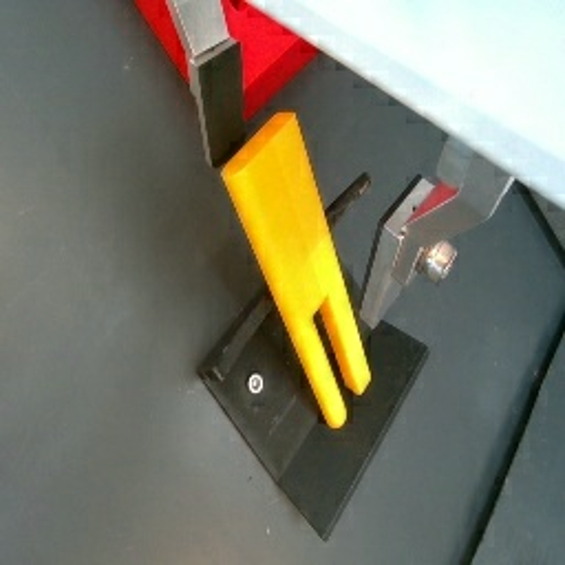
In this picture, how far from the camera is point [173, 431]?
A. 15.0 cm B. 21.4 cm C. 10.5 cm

B. 21.4 cm

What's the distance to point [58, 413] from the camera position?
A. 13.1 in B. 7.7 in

B. 7.7 in

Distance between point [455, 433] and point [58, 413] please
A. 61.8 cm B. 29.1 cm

B. 29.1 cm

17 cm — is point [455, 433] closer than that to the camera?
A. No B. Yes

A. No

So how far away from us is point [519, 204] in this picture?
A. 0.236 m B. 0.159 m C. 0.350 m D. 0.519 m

C. 0.350 m

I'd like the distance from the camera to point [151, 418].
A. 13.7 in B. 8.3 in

B. 8.3 in

